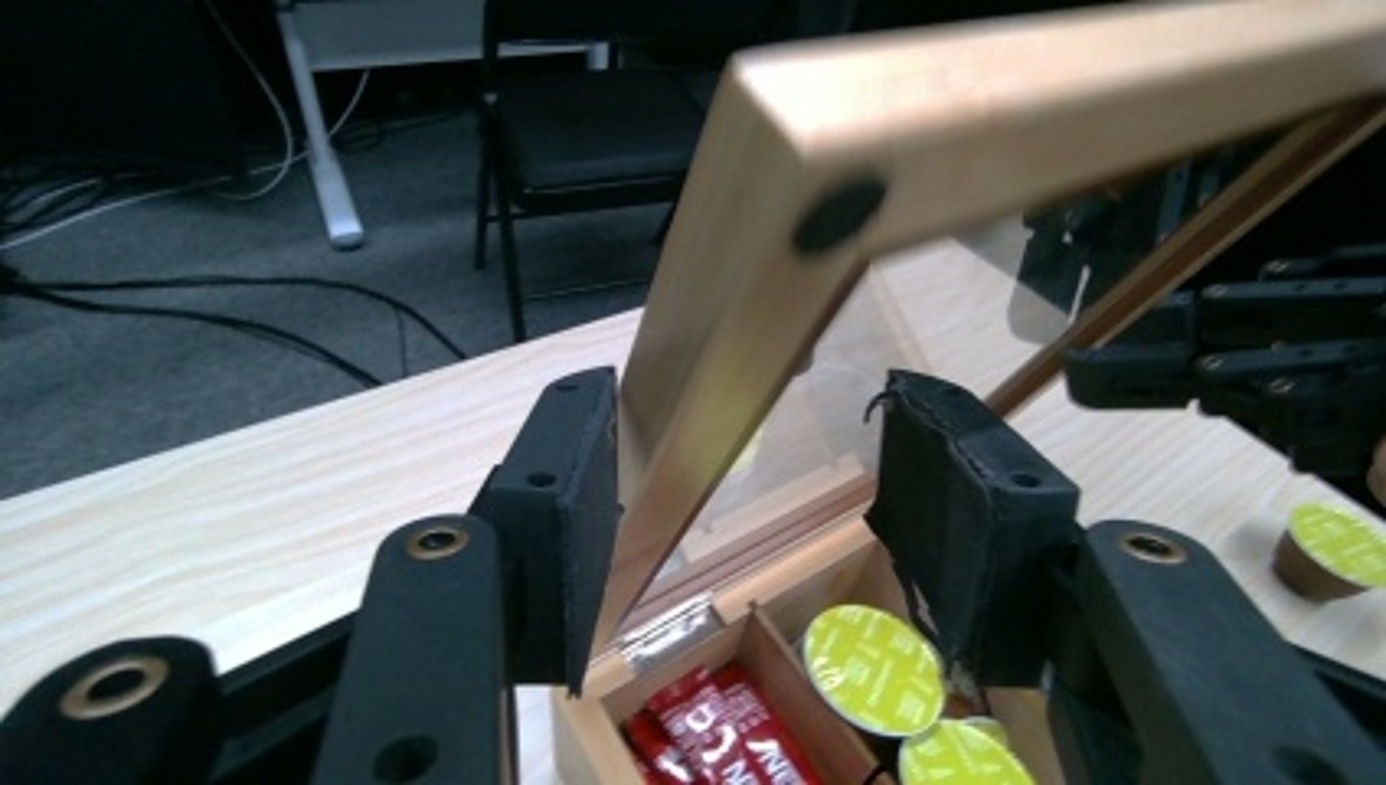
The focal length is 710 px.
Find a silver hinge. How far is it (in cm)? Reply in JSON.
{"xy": [684, 626], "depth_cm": 26.3}
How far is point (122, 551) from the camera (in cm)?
33.6
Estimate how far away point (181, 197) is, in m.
1.643
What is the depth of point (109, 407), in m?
1.180
